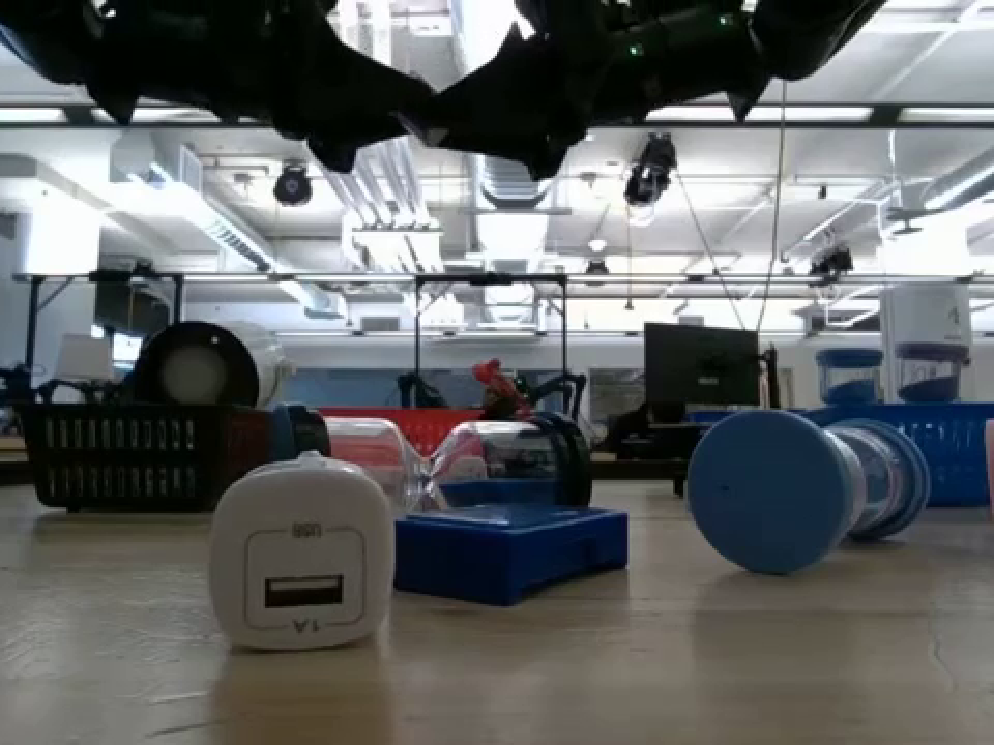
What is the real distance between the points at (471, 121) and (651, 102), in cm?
11.5
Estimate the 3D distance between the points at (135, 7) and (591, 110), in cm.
28.9
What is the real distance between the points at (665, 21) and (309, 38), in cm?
21.0
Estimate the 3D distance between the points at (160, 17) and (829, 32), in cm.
40.5
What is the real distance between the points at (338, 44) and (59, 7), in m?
0.172
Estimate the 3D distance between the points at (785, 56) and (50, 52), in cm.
46.1
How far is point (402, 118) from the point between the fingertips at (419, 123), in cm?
2.1
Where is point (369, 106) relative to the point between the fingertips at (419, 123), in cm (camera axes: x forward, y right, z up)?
-1.9, -2.8, 0.3
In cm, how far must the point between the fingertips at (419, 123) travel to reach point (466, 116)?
3.9
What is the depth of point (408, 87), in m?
0.404
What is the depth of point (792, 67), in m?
0.437
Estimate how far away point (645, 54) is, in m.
0.404
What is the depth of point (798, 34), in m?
0.404
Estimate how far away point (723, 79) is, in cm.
42.5
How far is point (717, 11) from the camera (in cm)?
40.9
